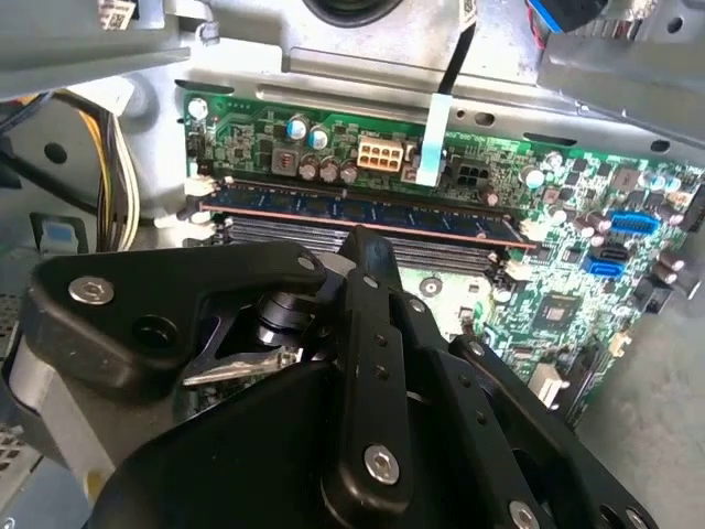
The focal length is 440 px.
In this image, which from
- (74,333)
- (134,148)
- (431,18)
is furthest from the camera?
(134,148)

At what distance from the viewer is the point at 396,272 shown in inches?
5.50

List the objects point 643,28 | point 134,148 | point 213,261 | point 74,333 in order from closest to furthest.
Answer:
1. point 74,333
2. point 213,261
3. point 643,28
4. point 134,148

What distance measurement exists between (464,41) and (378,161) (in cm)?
5.8

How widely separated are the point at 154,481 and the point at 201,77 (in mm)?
176

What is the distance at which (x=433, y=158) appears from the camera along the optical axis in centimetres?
17.6

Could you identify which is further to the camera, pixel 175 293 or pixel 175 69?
pixel 175 69

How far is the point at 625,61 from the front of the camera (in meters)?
0.13

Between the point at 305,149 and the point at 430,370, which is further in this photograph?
the point at 305,149

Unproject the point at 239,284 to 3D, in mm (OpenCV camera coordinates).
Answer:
(-23, 4, 91)

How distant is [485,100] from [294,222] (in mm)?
103

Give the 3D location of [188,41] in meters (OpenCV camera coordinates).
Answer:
(-0.065, -0.088, 0.172)

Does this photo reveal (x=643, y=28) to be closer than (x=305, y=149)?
Yes

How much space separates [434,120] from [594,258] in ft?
0.37

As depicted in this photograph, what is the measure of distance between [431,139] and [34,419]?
0.15m

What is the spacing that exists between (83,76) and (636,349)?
279mm

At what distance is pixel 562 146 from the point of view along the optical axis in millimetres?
196

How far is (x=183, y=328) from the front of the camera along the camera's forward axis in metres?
0.07

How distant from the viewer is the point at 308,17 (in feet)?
0.59

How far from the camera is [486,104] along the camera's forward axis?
7.65 inches

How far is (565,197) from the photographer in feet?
0.67

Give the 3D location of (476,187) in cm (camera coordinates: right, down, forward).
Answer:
(5.8, -3.5, 20.1)

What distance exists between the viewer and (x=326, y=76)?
0.19 metres
